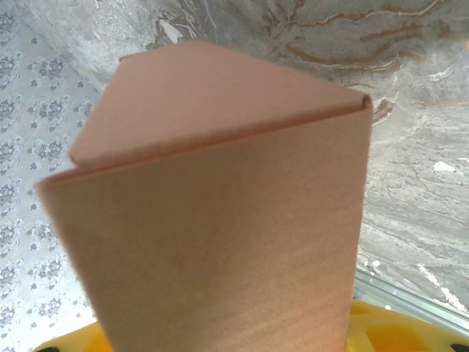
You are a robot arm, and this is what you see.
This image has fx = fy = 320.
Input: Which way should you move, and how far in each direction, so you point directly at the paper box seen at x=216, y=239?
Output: 0.6 cm left and 4.4 cm up, then it's aligned.
